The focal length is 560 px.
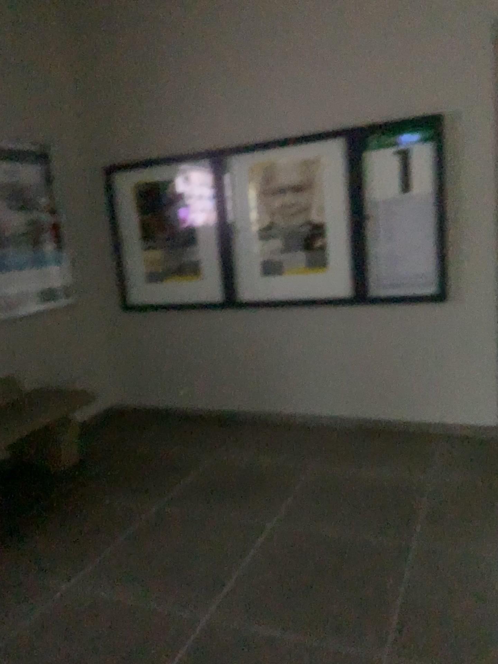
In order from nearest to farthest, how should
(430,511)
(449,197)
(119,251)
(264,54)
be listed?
(430,511) → (449,197) → (264,54) → (119,251)

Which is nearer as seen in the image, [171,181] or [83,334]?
[171,181]

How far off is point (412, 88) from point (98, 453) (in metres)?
3.09

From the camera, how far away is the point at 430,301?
359 centimetres

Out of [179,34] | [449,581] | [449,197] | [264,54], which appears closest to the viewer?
[449,581]

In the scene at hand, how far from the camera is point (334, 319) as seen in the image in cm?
386

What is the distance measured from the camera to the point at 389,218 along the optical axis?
3578mm

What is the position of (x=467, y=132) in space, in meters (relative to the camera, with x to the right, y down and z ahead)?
(1.29, -1.14, 3.31)

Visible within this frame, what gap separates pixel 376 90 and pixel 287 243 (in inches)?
43.6

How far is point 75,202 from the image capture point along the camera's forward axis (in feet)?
14.3

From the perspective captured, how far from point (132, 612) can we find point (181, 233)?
268 cm

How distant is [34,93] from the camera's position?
13.2ft

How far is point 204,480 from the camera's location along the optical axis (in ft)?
10.8

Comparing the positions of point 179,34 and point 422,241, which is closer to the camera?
point 422,241

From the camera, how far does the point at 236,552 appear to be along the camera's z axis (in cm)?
253

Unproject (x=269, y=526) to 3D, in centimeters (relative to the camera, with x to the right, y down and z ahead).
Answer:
(11, 98, 273)

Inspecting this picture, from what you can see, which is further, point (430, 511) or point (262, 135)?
point (262, 135)

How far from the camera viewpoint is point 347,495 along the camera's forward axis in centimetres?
298

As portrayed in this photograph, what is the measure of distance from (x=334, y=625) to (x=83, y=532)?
140cm

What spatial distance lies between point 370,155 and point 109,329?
2.46 meters

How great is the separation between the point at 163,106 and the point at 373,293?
202 centimetres

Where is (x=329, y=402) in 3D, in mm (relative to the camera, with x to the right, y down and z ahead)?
(580, 550, 3982)

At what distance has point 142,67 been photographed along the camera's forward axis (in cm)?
409
